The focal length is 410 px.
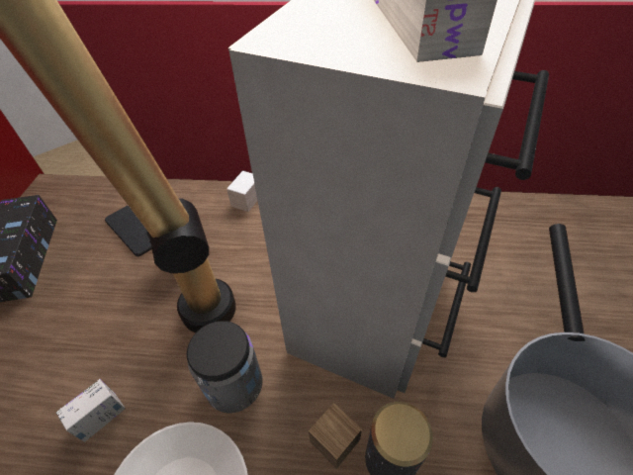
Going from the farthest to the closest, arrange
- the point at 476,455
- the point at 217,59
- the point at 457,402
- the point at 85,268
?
the point at 217,59
the point at 85,268
the point at 457,402
the point at 476,455

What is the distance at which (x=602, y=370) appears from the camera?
0.539 meters

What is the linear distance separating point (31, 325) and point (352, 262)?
59.8 cm

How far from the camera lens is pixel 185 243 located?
512mm

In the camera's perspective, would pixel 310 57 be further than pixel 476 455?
No

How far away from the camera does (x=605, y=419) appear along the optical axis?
55.2 cm

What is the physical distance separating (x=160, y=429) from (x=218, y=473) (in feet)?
0.312

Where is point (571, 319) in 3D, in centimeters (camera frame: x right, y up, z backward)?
(32.9, -10.6, -52.8)

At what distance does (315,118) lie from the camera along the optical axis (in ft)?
0.966

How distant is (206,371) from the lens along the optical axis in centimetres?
49.2

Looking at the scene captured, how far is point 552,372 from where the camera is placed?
23.17 inches

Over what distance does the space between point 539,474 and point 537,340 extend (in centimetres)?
15.2

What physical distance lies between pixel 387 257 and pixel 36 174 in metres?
0.925

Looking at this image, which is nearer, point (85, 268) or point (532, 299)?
point (532, 299)

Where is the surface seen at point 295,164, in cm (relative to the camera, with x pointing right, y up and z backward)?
(-1.8, 6.0, -33.6)

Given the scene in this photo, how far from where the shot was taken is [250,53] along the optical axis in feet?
0.916

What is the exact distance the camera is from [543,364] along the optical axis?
576mm
